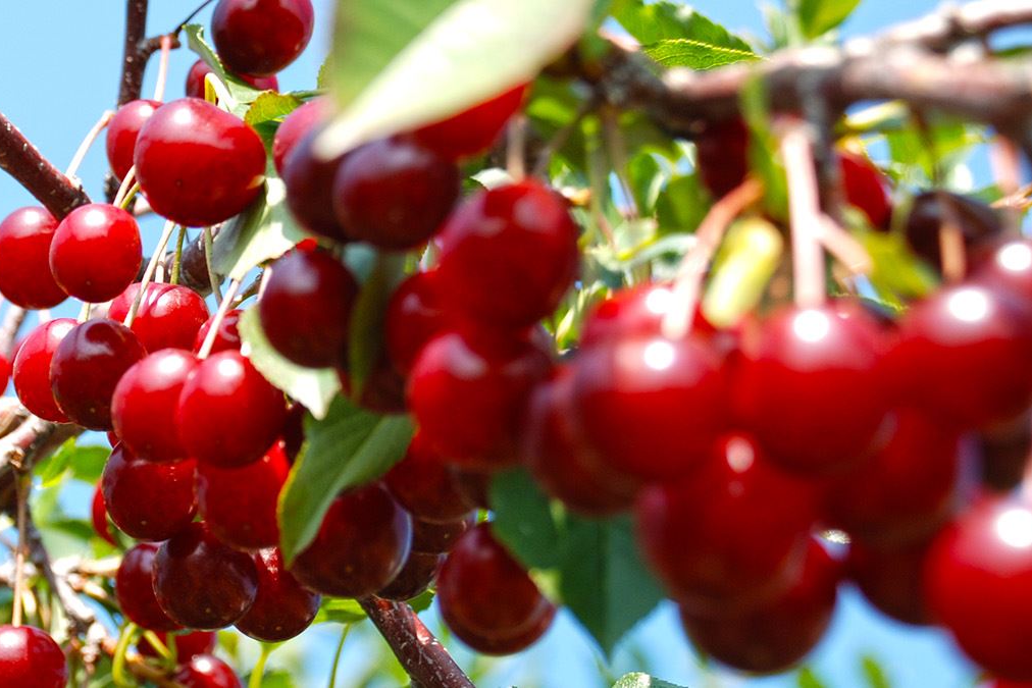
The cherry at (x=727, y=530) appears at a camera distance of 255 mm.
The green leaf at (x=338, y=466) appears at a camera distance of 339 mm.
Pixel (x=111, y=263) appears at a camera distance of 435 mm.
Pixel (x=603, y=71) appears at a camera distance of 289 mm.
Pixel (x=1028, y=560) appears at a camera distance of 240 mm.
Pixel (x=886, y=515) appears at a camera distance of 256 mm.
